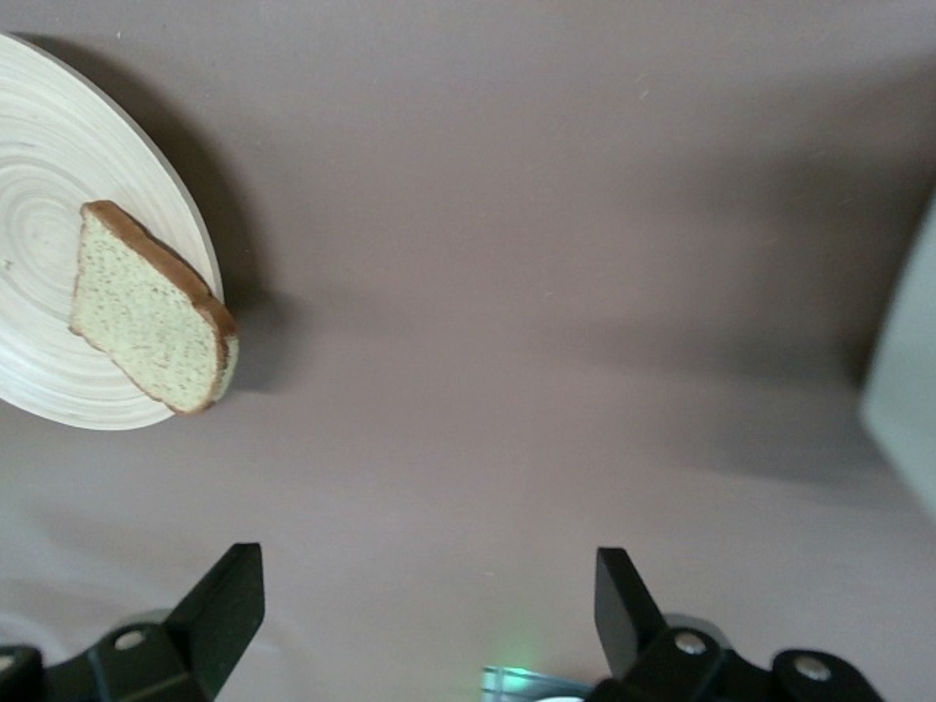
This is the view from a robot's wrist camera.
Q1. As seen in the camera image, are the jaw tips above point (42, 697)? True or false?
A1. True.

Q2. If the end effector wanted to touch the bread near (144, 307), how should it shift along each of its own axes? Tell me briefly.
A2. Go 21.6 centimeters left, 6.5 centimeters up and 24.0 centimeters forward.

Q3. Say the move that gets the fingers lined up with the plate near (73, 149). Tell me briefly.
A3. You'd go 25.6 centimeters left and 17.1 centimeters up.

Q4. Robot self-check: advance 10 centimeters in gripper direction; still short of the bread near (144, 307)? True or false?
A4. true

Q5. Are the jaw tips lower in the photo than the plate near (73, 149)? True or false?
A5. True.

